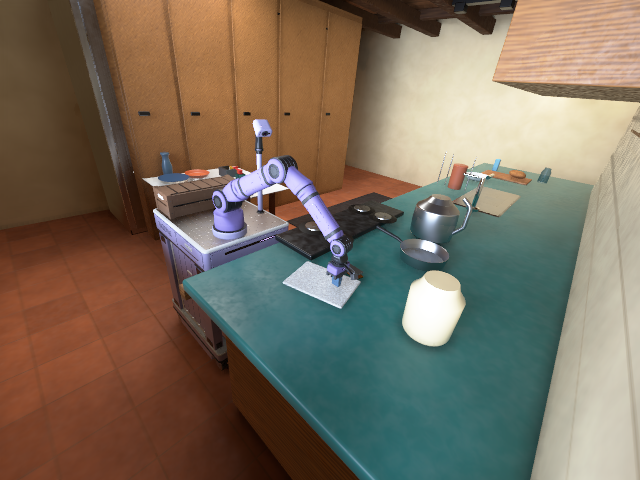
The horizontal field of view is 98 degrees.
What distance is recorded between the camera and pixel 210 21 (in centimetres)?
281.3

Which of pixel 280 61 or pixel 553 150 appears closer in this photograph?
pixel 280 61

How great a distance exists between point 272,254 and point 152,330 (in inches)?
53.15

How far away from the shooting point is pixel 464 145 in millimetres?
5358

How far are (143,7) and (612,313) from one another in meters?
3.582

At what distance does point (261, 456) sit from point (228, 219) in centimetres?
125.8

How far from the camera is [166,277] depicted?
2.694 m

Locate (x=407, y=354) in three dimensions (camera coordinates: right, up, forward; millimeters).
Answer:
(307, -402, 982)

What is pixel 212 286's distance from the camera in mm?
1219

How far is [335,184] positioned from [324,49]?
2.143m

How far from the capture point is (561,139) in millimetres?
4400

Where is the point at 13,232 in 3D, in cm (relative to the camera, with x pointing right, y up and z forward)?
(-348.9, 8.5, 318.1)

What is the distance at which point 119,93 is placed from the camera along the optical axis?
257.6 cm

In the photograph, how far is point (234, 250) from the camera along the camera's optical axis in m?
1.530

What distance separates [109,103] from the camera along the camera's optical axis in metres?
2.721

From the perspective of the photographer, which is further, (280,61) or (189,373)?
(280,61)

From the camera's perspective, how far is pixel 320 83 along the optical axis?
4133 mm

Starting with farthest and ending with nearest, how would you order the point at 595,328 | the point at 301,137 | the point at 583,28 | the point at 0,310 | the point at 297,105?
the point at 301,137 > the point at 297,105 > the point at 0,310 > the point at 583,28 > the point at 595,328

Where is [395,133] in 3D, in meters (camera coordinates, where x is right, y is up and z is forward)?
(1.682, 2.373, 6.226)

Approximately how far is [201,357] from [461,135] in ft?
18.535

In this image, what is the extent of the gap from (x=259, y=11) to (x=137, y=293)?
3.231 meters

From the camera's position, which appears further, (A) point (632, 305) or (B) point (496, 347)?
(B) point (496, 347)

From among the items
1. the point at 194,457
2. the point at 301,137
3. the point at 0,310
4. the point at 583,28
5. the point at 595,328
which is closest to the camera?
the point at 595,328
